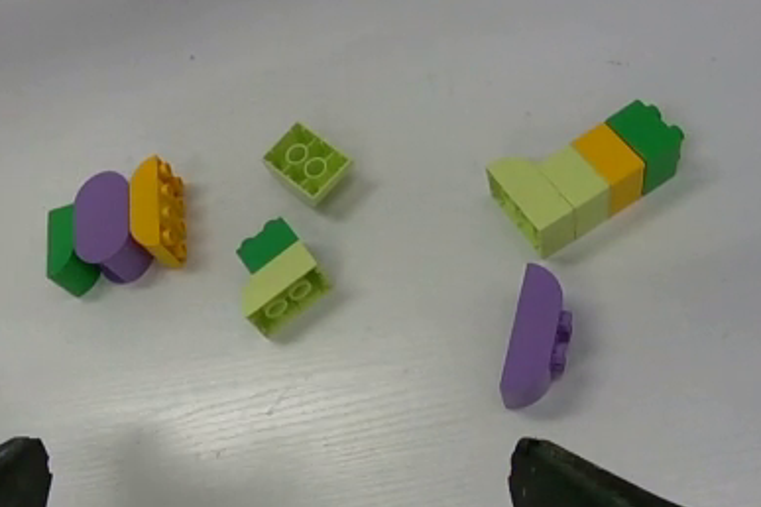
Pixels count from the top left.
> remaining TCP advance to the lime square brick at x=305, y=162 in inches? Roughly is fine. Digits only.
11
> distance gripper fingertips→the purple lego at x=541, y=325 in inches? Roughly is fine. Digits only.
9
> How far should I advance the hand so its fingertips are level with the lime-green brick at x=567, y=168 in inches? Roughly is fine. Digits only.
9
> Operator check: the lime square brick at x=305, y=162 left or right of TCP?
right
